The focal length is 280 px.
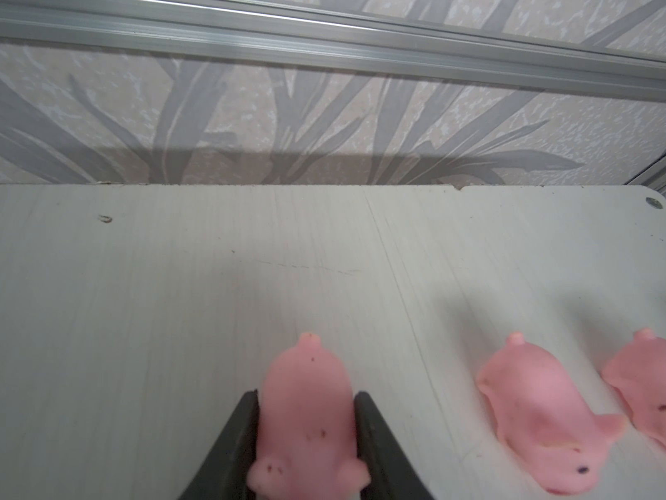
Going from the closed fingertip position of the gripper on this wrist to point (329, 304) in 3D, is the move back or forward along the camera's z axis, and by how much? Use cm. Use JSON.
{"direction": "forward", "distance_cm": 3.8}

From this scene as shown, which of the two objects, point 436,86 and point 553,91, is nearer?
point 436,86

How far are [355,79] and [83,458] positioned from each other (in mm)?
316

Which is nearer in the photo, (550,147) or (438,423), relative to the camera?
(438,423)

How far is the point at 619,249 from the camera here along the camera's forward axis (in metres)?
0.203

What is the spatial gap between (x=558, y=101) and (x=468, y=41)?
7.75 inches

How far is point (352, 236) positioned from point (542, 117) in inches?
14.97

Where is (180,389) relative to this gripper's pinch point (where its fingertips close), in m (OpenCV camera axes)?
(-0.048, -0.003, 0.005)

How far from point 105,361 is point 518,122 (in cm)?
47.1

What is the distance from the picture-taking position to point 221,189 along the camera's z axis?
0.504ft

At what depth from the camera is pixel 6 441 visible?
0.262 feet

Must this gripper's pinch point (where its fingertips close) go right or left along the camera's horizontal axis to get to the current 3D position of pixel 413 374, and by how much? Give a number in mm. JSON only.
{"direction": "right", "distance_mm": 42}

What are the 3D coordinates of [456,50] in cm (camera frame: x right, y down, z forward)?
(10.9, -16.6, 25.9)

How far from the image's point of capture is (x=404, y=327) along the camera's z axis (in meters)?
0.135

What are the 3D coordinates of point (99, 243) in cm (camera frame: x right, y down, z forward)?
(-10.8, -0.3, 12.0)

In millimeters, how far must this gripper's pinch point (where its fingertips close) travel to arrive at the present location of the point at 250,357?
32

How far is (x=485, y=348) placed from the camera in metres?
0.139

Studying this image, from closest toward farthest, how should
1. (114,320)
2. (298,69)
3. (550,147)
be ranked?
(114,320), (298,69), (550,147)

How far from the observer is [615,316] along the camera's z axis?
0.169 meters

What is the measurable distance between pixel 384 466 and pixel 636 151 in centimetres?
67.2

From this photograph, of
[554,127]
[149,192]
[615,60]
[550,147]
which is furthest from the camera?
[550,147]

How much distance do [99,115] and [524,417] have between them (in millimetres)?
363

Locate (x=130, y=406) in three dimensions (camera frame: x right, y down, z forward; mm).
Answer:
(-71, 51, 92)

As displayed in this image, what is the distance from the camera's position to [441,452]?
0.110 m

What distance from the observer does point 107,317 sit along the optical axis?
0.346 feet

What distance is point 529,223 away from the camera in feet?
0.652

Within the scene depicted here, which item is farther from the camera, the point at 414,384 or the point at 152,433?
the point at 414,384
